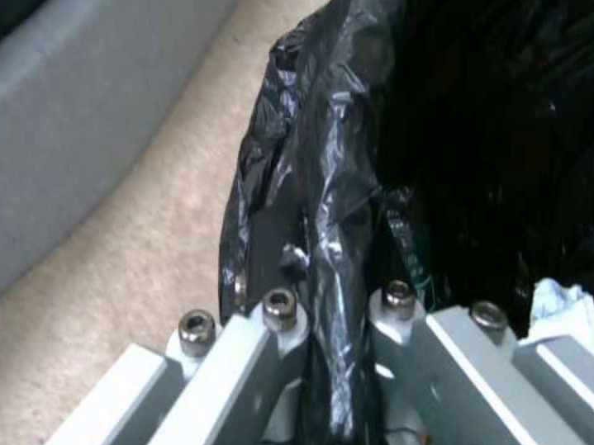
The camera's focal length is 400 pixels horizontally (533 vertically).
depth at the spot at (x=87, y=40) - 401 millimetres
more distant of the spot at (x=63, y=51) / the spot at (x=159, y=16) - the spot at (x=159, y=16)
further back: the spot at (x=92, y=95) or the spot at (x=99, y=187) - the spot at (x=99, y=187)
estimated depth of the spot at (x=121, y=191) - 516 millimetres
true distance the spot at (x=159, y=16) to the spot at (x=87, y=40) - 109 millimetres
